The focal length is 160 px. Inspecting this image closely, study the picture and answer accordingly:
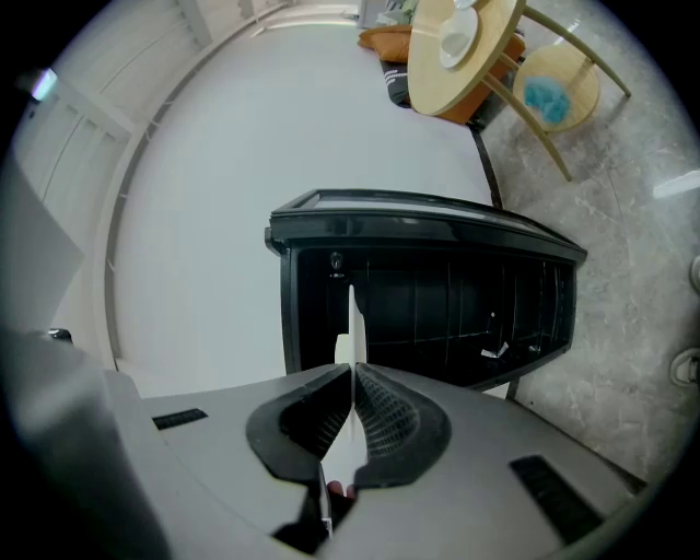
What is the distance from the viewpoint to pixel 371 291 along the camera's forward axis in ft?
2.063

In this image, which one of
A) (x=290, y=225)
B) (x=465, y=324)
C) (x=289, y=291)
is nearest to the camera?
(x=290, y=225)

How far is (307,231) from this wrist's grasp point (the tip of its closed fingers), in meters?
0.213

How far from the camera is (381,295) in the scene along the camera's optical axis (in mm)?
636

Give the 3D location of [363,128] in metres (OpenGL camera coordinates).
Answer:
(0.060, 0.838, -0.710)

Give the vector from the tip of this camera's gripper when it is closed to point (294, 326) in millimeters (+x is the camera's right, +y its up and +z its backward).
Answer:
(-104, -35, -193)

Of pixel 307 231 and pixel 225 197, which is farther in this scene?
pixel 225 197

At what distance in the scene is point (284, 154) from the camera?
2.243 ft

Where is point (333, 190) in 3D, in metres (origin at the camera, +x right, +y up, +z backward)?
(-0.071, 0.326, -0.548)

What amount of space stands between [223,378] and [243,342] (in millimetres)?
254

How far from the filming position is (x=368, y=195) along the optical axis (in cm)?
54.4

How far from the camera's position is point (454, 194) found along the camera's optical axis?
28.45 inches

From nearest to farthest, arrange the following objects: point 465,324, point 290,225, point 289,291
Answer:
1. point 290,225
2. point 289,291
3. point 465,324

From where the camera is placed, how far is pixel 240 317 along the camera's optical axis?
0.651 metres

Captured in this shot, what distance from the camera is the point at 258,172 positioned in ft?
2.207

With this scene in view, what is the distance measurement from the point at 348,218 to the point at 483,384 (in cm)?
51.5

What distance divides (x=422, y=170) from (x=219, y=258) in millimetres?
1100

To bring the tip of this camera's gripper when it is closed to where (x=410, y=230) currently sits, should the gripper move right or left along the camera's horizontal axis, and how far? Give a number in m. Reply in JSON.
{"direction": "right", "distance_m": 0.105}

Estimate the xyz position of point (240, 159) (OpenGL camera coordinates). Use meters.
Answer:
(-0.611, 0.661, -0.665)

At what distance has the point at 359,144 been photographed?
706 millimetres

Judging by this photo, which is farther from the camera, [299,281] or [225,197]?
[225,197]

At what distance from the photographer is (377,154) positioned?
70.8 cm

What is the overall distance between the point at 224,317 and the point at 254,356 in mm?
226

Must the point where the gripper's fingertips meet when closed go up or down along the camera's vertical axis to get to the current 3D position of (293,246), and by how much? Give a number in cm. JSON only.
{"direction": "up", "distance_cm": 11.9}

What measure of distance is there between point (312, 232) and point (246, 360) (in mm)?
731

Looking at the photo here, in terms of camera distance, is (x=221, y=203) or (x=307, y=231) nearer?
(x=307, y=231)

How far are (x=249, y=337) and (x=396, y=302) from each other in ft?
2.166
